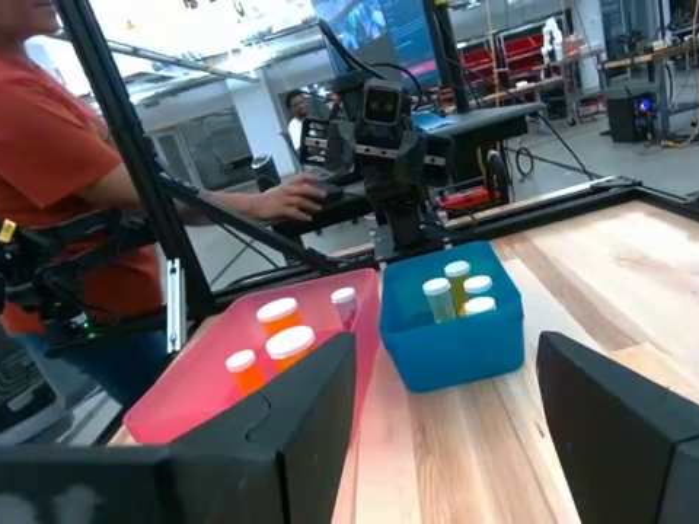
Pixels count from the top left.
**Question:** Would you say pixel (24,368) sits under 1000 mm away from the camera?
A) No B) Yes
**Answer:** A

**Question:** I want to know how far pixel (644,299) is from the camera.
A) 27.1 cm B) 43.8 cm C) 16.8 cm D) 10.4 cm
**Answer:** B

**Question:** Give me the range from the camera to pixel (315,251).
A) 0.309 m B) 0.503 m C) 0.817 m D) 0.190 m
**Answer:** C

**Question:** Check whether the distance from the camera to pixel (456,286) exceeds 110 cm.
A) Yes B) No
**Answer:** B

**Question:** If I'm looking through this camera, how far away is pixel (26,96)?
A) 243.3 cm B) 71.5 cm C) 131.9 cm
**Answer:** B

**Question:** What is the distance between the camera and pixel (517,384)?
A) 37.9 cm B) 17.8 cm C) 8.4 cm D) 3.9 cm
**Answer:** A

